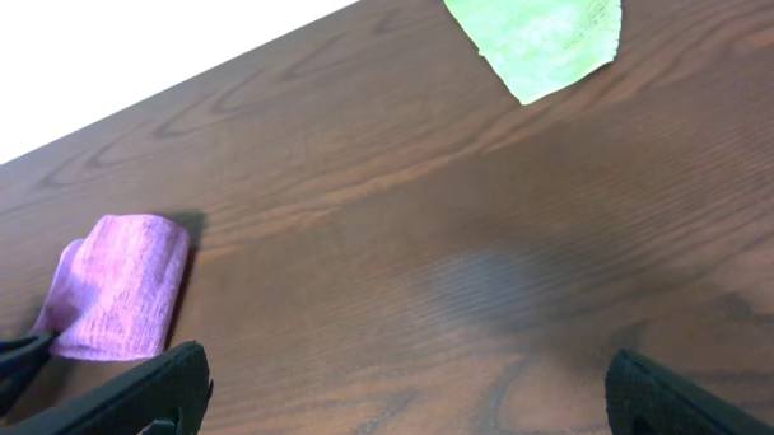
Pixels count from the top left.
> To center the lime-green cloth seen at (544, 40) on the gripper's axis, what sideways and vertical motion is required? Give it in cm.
13.8 centimeters to the right, then 7.1 centimeters up
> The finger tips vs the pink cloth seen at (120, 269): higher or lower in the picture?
lower
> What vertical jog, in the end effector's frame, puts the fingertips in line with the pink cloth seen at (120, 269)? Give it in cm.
12.4 centimeters down
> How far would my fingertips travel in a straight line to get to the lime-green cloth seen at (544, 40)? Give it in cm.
41.2 centimeters
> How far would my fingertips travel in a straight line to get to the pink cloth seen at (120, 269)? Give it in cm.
39.1 centimeters
